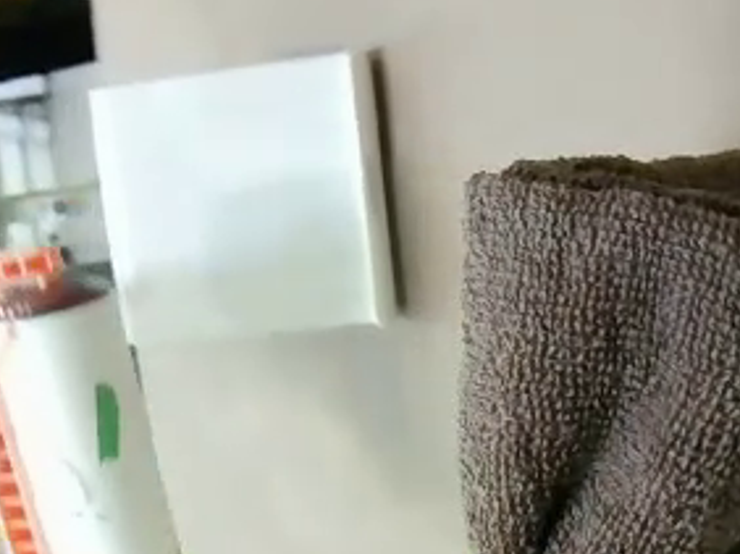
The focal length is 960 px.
shallower of the spot at (444, 248) and the cloth @ (683, 384): the cloth @ (683, 384)
depth order the spot at (305, 337) vs the spot at (384, 45) - farther: the spot at (305, 337)
the spot at (237, 269) or the spot at (205, 387) in front: the spot at (237, 269)
